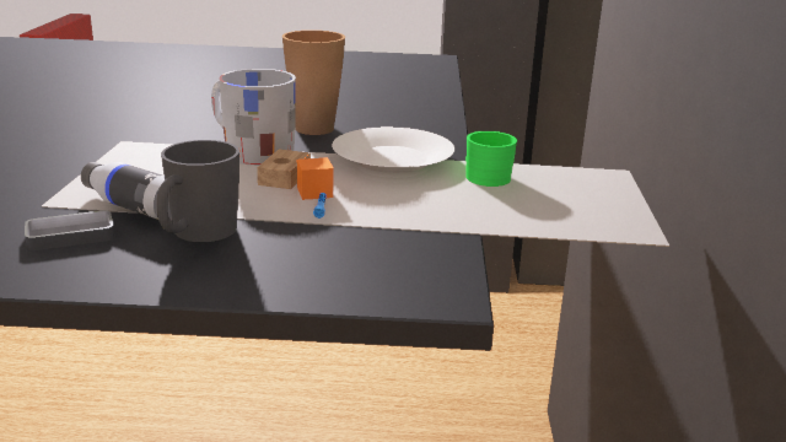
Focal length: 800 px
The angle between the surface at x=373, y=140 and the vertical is 65°.
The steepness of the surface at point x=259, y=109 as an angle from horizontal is 89°.
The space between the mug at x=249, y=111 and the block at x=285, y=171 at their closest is 0.3in.
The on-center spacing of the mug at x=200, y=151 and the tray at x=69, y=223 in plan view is 5.2in.
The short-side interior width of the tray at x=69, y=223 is 1.6in.
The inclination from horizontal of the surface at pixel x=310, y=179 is 90°.
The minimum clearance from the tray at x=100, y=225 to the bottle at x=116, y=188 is 0.7in.
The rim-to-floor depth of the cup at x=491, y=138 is 1.8in.
